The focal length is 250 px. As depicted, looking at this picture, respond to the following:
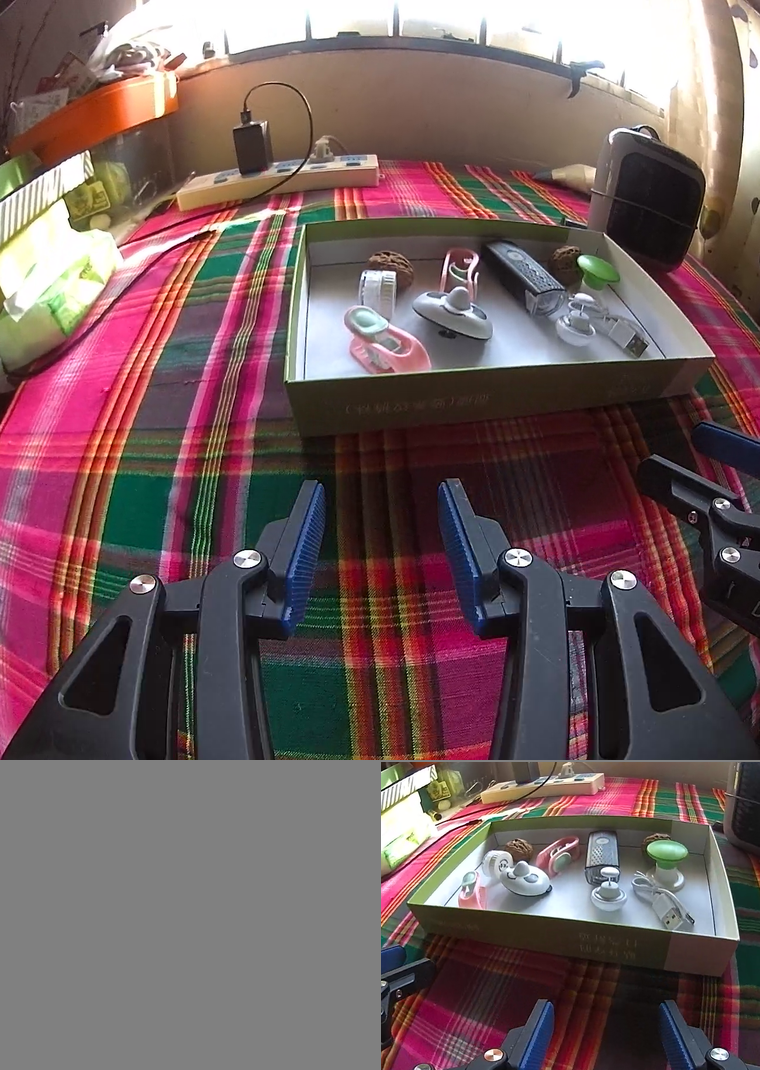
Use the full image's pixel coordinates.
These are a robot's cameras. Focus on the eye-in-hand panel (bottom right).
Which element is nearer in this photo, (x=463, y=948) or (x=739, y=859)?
(x=463, y=948)

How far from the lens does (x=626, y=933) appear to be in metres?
0.13

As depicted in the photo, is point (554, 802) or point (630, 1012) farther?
point (554, 802)

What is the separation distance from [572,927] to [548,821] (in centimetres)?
16.2

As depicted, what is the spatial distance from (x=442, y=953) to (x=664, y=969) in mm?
166

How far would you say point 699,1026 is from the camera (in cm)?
11.4

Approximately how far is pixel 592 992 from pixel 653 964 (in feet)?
0.13

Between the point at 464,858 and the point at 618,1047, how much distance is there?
227mm

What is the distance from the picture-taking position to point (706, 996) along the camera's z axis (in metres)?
0.12

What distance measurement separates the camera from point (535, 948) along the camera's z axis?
0.17 meters

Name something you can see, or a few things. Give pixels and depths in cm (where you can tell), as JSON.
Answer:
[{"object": "USB cable", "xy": [663, 903]}, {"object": "mushroom lamp", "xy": [666, 851], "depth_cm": 18.0}, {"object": "shallow green box", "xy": [540, 929], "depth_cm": 14.8}, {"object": "remote", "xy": [601, 851], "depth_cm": 20.5}]

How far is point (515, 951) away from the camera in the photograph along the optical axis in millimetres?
173

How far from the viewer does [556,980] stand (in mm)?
152

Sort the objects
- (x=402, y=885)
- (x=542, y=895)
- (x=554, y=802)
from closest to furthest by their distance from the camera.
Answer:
(x=542, y=895) → (x=402, y=885) → (x=554, y=802)

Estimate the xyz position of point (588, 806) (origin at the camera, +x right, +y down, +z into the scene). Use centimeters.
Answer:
(2.3, -16.5, 35.5)

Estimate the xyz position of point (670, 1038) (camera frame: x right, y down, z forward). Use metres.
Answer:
(0.039, 0.049, 0.087)

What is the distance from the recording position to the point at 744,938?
14.8 centimetres

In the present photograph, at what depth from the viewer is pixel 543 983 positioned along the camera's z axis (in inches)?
5.96
